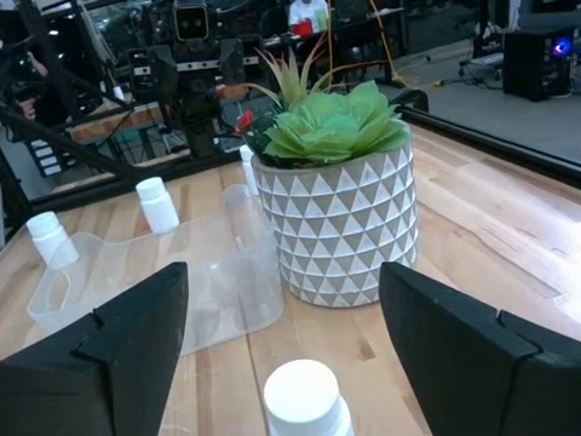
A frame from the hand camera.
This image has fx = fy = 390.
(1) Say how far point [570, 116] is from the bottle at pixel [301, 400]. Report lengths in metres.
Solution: 3.395 m
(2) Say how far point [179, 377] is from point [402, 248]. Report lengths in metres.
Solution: 0.204 m
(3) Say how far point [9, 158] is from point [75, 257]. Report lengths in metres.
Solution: 0.409 m
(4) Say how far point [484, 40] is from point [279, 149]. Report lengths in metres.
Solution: 4.644 m
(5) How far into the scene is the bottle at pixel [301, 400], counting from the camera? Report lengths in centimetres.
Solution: 18.6 cm
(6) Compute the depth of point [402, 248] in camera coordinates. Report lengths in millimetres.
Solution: 325 mm
